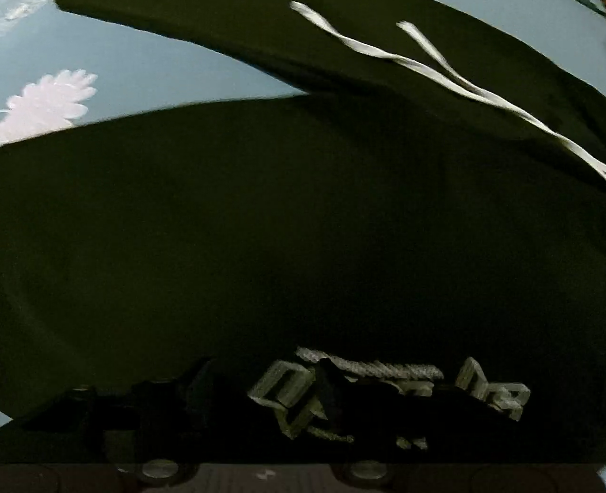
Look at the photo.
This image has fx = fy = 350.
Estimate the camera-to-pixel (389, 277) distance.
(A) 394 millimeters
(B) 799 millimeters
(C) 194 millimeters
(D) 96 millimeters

(C) 194 millimeters

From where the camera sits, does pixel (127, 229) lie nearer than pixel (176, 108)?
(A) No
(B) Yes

(B) Yes

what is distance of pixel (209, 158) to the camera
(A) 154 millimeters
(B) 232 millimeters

(B) 232 millimeters

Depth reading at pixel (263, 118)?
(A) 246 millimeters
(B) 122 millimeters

(A) 246 millimeters

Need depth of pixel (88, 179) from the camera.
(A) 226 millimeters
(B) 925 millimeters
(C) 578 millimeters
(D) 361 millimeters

(A) 226 millimeters

